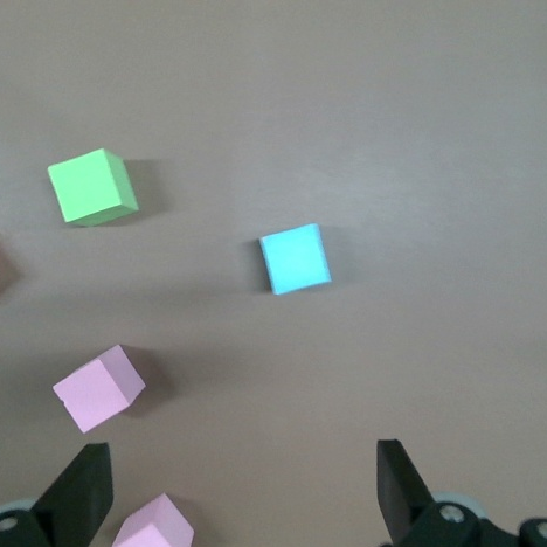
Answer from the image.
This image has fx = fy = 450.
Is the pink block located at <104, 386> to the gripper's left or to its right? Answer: Left
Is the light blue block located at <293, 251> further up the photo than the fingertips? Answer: Yes
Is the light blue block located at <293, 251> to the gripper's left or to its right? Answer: Right
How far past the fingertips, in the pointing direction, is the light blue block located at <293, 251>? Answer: ~31.0 cm
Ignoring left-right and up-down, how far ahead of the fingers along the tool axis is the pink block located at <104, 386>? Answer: ~29.8 cm
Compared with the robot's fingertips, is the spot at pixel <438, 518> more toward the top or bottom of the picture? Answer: Bottom
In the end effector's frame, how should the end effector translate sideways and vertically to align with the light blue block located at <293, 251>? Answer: Right 3.3 cm, then up 5.6 cm
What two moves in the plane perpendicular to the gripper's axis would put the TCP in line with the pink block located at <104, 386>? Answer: Left 16.4 cm, then down 8.3 cm
